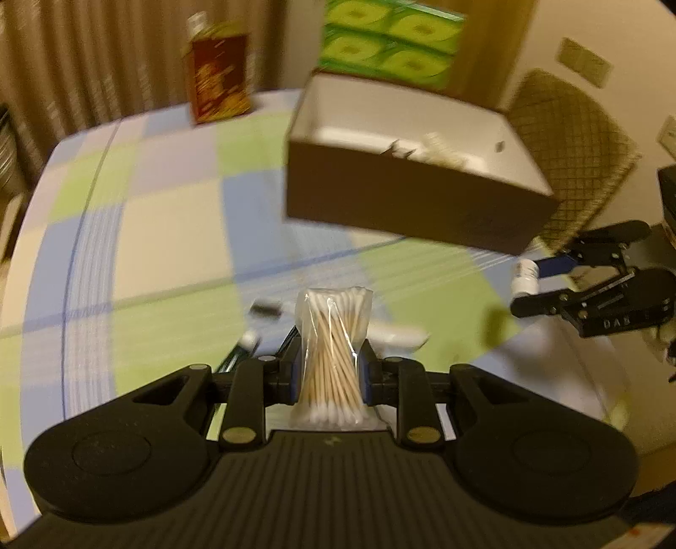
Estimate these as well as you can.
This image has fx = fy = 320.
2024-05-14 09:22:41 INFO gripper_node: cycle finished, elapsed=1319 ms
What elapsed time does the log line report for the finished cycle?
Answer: The log line reports an elapsed time of 1319 ms.
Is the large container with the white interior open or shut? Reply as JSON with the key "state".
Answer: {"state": "open"}
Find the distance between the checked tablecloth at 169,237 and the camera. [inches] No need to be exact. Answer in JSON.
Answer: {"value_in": 14}
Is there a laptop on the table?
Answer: No, there isn't one.
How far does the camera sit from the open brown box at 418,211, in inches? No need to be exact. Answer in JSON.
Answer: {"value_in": 14}
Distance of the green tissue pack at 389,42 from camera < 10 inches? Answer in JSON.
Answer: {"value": false}
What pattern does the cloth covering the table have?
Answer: It has a checked pattern in pastel blue, green and cream.
